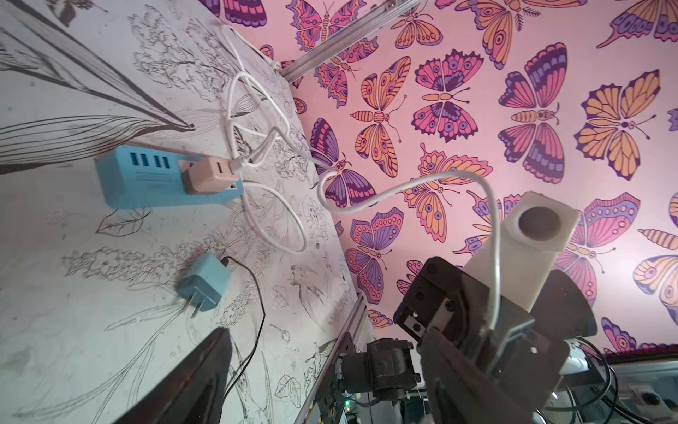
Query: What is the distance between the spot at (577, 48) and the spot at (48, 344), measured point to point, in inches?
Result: 37.0
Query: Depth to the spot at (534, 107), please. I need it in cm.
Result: 57.2
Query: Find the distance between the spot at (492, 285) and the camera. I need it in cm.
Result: 17.2
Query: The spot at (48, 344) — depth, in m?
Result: 0.163
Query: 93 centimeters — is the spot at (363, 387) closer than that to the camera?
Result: yes
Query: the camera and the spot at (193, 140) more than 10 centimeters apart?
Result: yes
